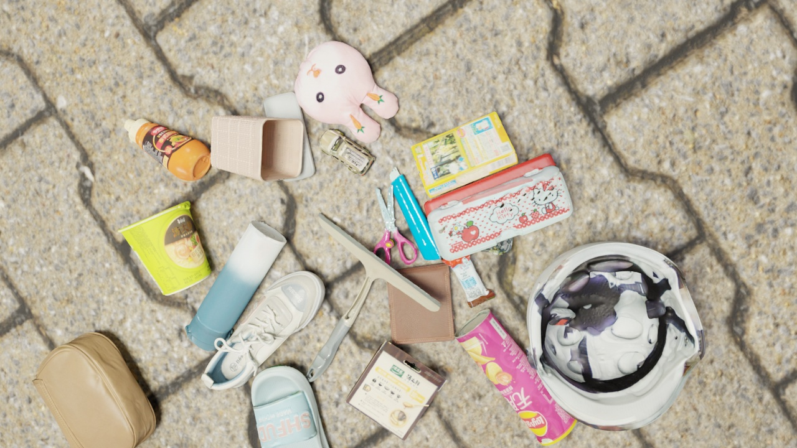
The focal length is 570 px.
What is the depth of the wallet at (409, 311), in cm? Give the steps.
Edge pixels: (420, 266), (420, 342)
True size ≈ 12.1 cm
Size in the image = 342 - 266 = 76 px
Distance = focal length × true size / size in the image = 570 × 12.1 / 76 = 90.8 cm
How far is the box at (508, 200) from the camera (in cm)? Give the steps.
Edge pixels: (432, 235), (565, 182)
True size ≈ 20.9 cm
Size in the image = √((565 - 432)² + (235 - 182)²) = 143 px
Distance = focal length × true size / size in the image = 570 × 20.9 / 143 = 83.3 cm
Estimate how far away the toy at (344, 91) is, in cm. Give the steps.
Edge pixels: (308, 54), (393, 117)
True size ≈ 16.1 cm
Size in the image = √((393 - 308)² + (117 - 54)²) = 106 px
Distance = focal length × true size / size in the image = 570 × 16.1 / 106 = 86.6 cm
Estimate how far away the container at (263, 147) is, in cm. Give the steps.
Edge pixels: (210, 147), (303, 147)
True size ≈ 13.8 cm
Size in the image = 303 - 210 = 93 px
Distance = focal length × true size / size in the image = 570 × 13.8 / 93 = 84.6 cm
